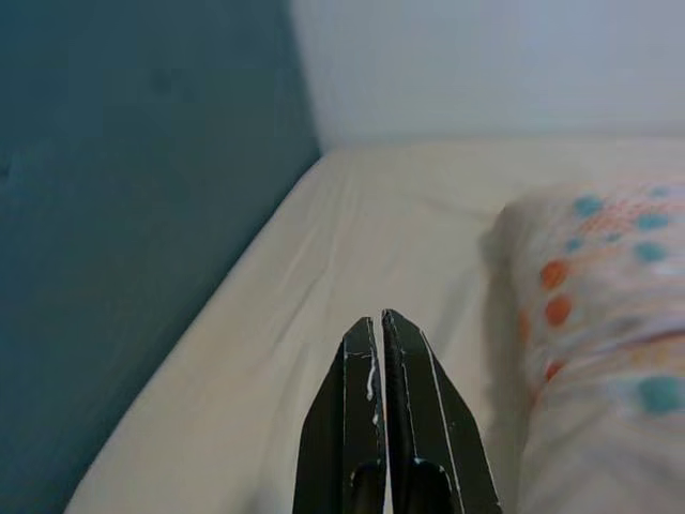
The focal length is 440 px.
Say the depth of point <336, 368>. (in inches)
3.4 inches

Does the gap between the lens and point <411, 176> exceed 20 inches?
yes

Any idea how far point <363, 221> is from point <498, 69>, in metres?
0.401 metres

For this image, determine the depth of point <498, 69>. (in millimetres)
794 millimetres

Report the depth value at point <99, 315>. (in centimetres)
36.3 centimetres

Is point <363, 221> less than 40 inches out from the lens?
yes

